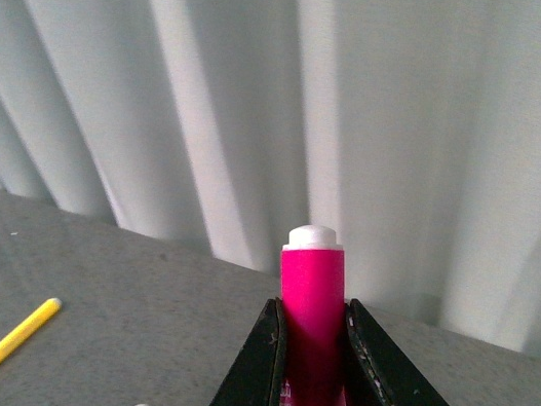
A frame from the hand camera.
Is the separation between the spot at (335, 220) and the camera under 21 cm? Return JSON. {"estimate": false}
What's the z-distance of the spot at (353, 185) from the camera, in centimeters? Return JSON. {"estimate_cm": 36.1}
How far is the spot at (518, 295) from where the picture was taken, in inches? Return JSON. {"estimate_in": 13.2}
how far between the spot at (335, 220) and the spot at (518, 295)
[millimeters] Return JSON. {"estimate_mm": 165}
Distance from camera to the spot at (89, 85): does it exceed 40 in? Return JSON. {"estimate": false}
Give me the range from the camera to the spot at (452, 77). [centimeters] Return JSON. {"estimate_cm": 33.5}
